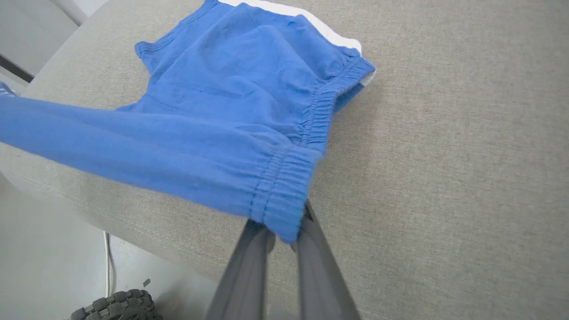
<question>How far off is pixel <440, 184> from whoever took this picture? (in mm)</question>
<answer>about 167 mm</answer>
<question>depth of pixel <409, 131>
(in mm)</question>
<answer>about 183 mm</answer>
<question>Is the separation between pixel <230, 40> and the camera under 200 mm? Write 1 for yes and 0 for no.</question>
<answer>0</answer>
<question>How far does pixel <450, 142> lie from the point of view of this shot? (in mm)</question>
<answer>about 174 mm</answer>
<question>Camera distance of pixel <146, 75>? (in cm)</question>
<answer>about 27.9 cm</answer>
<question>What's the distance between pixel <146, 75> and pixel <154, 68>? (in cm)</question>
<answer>about 2.1 cm</answer>
